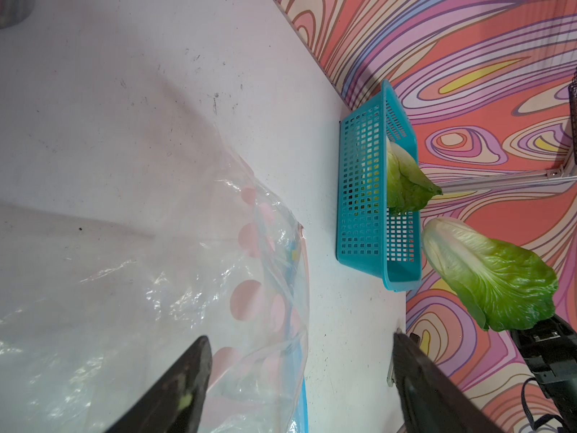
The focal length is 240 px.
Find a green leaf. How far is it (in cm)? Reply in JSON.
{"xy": [498, 275], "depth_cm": 35.0}
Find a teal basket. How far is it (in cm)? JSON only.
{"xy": [378, 238], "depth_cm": 39.2}
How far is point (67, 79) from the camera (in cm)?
17.0
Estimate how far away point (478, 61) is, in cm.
46.4
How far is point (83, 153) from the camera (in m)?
0.174
